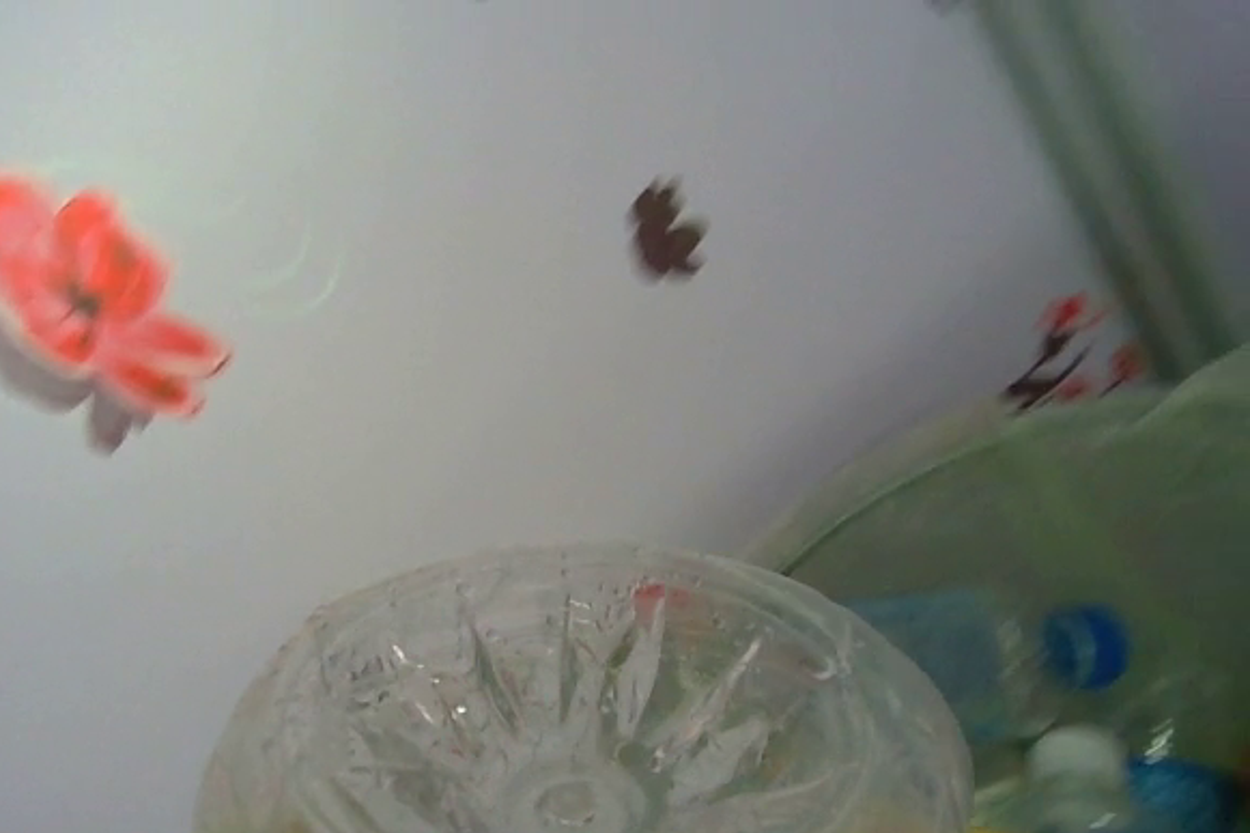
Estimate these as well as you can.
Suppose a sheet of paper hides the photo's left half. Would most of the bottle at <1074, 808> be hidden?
no
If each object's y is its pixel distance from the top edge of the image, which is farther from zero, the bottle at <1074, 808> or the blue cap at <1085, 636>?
the bottle
